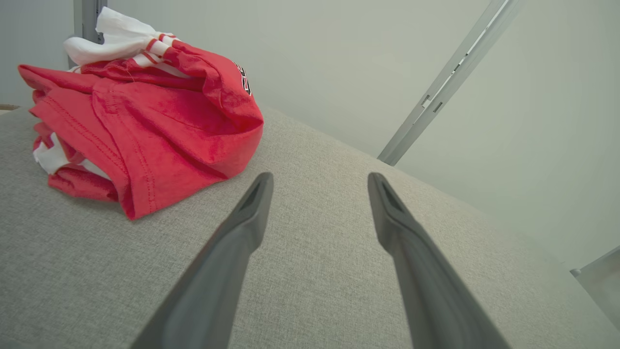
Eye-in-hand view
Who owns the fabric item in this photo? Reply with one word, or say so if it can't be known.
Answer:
Unknown
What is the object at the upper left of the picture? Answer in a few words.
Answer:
A crumpled red and white garment
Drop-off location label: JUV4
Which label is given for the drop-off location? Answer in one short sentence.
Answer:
The drop-off location label is JUV4.
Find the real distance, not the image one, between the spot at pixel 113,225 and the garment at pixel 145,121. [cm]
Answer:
9.1
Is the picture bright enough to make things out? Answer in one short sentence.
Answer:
Yes, the scene is evenly lit and easy to make out.
